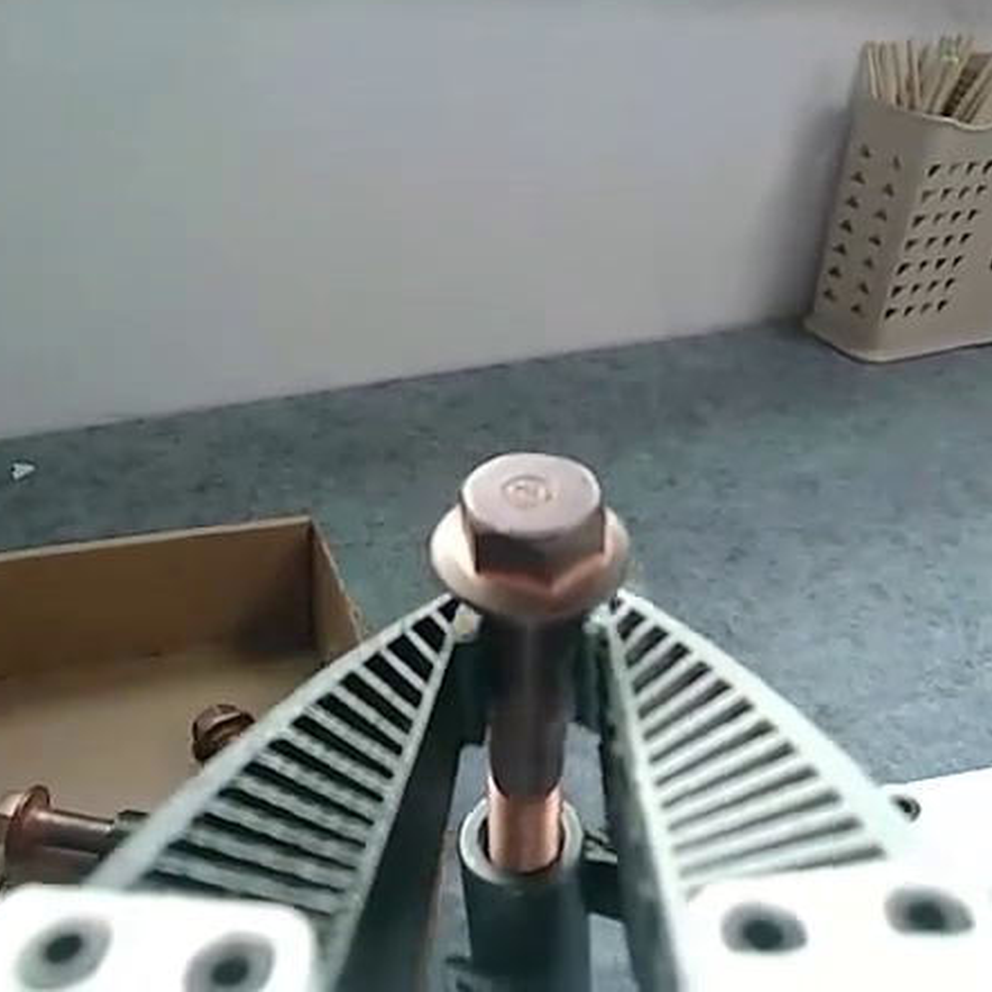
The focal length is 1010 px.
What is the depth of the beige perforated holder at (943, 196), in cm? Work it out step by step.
Physical size ≈ 15.1 cm
Edge pixels: (911, 354), (963, 124)
Size in pixels = √((963 - 911)² + (354 - 124)²) = 236 px
Distance from the camera = focal length × physical size / size in pixels = 1010 × 15.1 / 236 = 64.6 cm
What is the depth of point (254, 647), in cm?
37.6
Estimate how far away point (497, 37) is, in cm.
49.4
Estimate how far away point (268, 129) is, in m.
0.461
